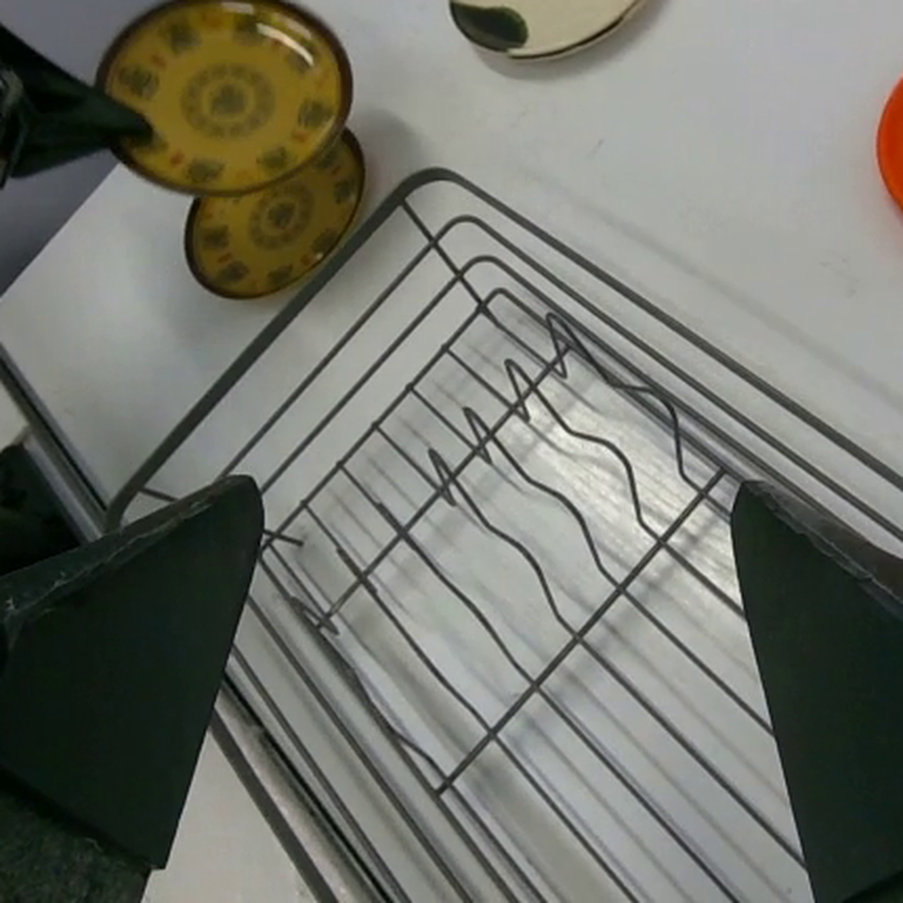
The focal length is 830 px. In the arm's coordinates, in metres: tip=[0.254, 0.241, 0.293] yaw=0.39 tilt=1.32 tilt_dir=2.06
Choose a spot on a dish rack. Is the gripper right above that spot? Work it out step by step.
Dish rack: at (494, 652)
Where the gripper would land: (726, 666)
Gap right in the image: about -0.116 m
Gap up in the image: about 0.012 m
Image right, in the arm's axes = (cos(yaw), sin(yaw)) = (cos(0.39), sin(0.39)) = (0.925, 0.380)
Image up, in the arm's axes = (-sin(yaw), cos(yaw)) = (-0.380, 0.925)
Move = gap right * image right + gap up * image up = -0.116 * (0.925, 0.380) + 0.012 * (-0.380, 0.925) = (-0.112, -0.033) m
New position = tip + move = (0.254, 0.241) + (-0.112, -0.033) = (0.142, 0.208) m
Length of the move = sqrt((-0.112)^2 + (-0.033)^2) = 0.117 m
Lined up (within 0.02 m)? 0.117 >= 0.02, so no
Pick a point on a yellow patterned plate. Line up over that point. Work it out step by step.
Yellow patterned plate: at (238, 78)
Where the gripper would land: (726, 666)
Gap right in the image: about -0.240 m
Gap up in the image: about 0.336 m
Image right, in the arm's axes = (cos(yaw), sin(yaw)) = (cos(0.39), sin(0.39)) = (0.925, 0.380)
Image up, in the arm's axes = (-sin(yaw), cos(yaw)) = (-0.380, 0.925)
Move = gap right * image right + gap up * image up = -0.240 * (0.925, 0.380) + 0.336 * (-0.380, 0.925) = (-0.350, 0.220) m
New position = tip + move = (0.254, 0.241) + (-0.350, 0.220) = (-0.096, 0.461) m
Length of the move = sqrt((-0.350)^2 + 0.220^2) = 0.413 m
Lined up to begin with (within 0.02 m)? 0.413 >= 0.02, so no
